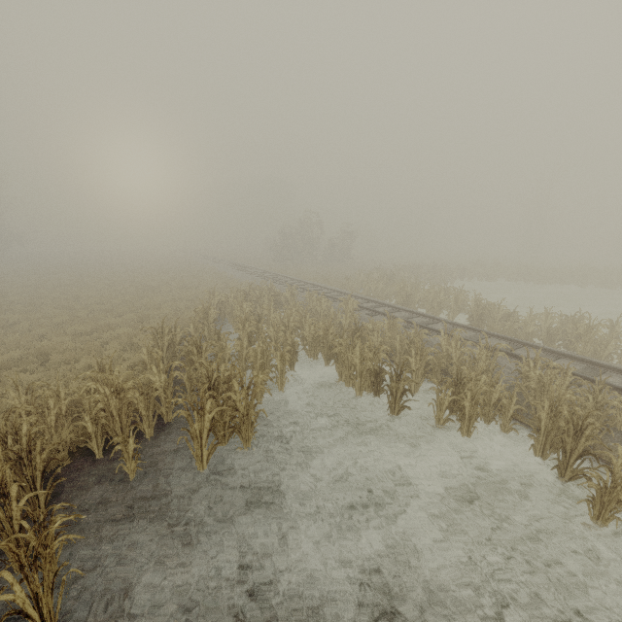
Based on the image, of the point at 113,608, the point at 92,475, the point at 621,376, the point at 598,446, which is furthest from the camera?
the point at 621,376

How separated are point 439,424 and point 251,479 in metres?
4.92

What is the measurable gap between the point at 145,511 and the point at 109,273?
31.5 m

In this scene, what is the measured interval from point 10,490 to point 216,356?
6.69 meters

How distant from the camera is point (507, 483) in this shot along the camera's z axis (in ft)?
21.4

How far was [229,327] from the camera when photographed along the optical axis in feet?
53.5

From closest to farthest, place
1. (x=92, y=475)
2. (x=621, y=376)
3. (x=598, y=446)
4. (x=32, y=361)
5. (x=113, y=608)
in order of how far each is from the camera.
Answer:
(x=113, y=608) < (x=92, y=475) < (x=598, y=446) < (x=621, y=376) < (x=32, y=361)

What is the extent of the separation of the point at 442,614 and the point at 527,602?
50.7 inches

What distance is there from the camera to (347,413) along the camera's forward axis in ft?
29.0

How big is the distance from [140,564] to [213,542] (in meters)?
1.06

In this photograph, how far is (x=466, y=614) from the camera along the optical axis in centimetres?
424

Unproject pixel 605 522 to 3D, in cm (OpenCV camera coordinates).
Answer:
(504, 361, 532)

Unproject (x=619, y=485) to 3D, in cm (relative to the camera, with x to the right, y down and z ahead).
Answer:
(507, 287, 511)

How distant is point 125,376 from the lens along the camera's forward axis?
954cm

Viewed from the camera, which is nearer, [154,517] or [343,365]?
[154,517]

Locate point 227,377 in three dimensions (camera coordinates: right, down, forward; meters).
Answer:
(-2.07, 1.66, 7.76)

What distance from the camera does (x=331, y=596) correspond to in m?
4.41

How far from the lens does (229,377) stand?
26.0 ft

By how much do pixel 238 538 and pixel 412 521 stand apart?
3.06 metres

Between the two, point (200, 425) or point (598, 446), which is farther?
point (598, 446)
